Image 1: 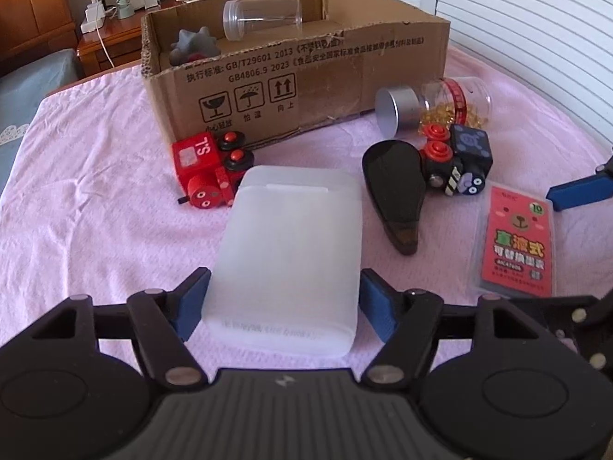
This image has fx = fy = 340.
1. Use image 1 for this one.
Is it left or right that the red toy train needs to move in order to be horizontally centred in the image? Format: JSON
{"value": "right"}
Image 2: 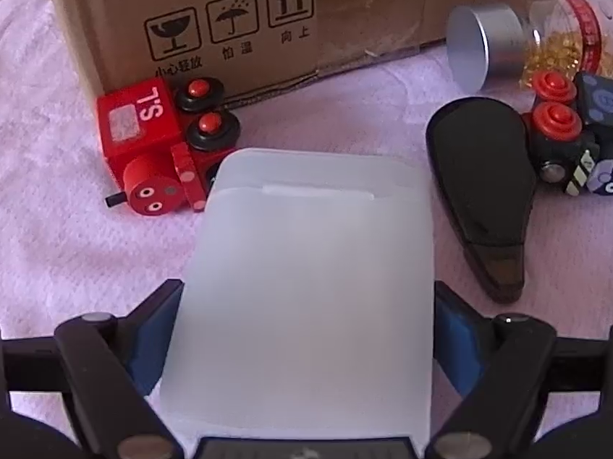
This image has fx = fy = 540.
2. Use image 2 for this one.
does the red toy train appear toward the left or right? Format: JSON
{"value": "left"}
